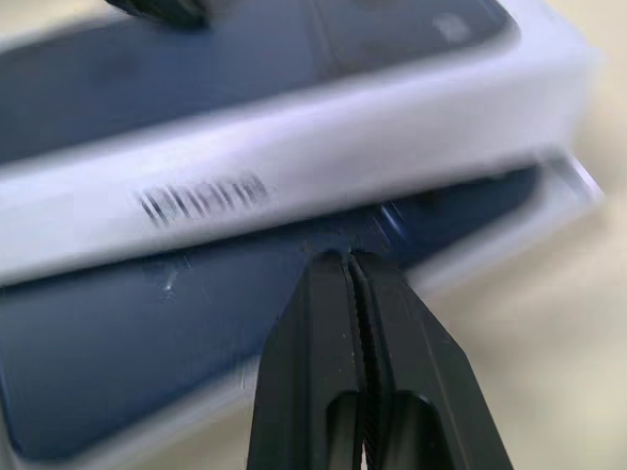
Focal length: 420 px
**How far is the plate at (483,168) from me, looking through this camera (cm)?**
Plate not found

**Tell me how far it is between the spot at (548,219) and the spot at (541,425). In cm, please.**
5.3

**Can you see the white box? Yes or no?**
Yes

